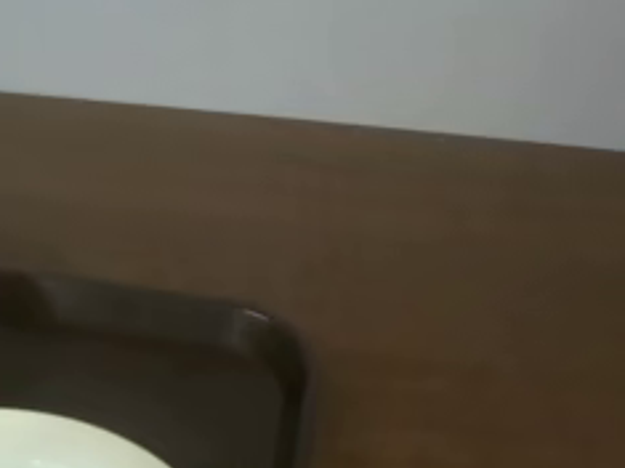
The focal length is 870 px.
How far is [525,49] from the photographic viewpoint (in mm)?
604

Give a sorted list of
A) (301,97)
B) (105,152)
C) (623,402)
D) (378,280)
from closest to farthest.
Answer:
(623,402)
(378,280)
(105,152)
(301,97)

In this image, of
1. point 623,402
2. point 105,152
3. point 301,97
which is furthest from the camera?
point 301,97

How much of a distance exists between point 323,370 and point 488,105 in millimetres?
313

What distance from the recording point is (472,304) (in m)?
0.435

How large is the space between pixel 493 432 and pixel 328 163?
0.811 feet

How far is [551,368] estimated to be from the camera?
39.6cm

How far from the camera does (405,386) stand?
0.376 metres

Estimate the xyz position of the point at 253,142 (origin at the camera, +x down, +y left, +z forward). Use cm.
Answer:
(-6.2, 4.0, 57.8)

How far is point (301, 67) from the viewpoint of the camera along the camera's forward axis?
615 millimetres

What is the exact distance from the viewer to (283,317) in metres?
0.410

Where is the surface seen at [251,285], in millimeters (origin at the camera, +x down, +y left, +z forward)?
(26, 31, 432)

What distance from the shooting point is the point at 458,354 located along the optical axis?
1.304ft

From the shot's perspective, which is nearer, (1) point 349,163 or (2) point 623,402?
(2) point 623,402

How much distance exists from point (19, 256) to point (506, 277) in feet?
0.827

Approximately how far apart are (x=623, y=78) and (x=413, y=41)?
0.149 metres

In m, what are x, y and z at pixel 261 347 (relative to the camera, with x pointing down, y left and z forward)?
(0.050, 0.023, 0.382)

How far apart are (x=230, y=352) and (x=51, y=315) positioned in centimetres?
8.3

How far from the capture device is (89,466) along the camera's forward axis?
11.45 inches

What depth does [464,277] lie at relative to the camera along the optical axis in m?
0.455

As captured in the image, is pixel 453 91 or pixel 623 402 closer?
pixel 623 402

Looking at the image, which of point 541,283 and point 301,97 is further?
point 301,97

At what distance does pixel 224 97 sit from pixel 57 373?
0.314m
